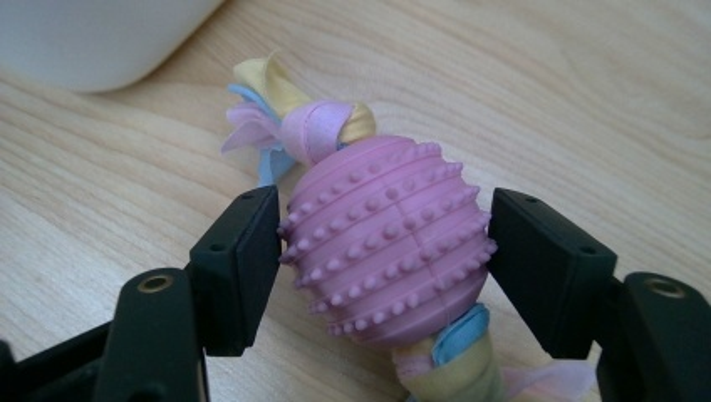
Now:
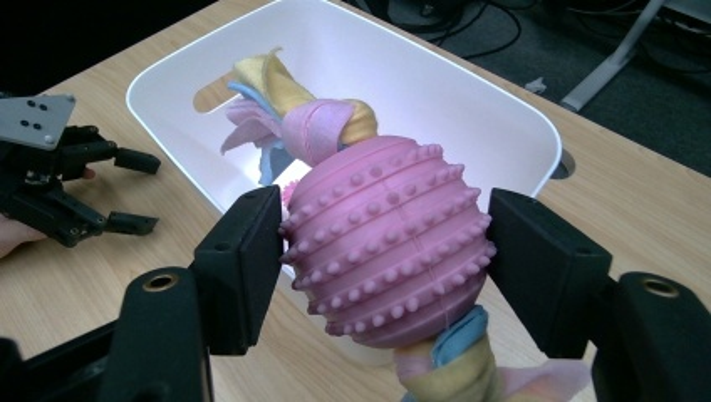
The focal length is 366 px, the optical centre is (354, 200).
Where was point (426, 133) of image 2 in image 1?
out of view
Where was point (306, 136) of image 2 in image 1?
moved
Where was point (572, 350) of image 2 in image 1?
on the gripper
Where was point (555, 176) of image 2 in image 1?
out of view
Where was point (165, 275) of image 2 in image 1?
on the gripper
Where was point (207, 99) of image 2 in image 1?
out of view
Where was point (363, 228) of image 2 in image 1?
moved
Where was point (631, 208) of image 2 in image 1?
out of view
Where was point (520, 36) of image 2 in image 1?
out of view
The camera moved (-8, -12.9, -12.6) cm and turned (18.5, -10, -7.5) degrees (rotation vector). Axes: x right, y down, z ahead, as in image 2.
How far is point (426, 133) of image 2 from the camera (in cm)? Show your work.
Match in image 1: out of view, so can't triangulate
Depth ≈ 31.6 cm
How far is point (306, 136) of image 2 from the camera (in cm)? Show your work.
Match in image 1: it moved, so can't triangulate
Depth ≈ 9.7 cm
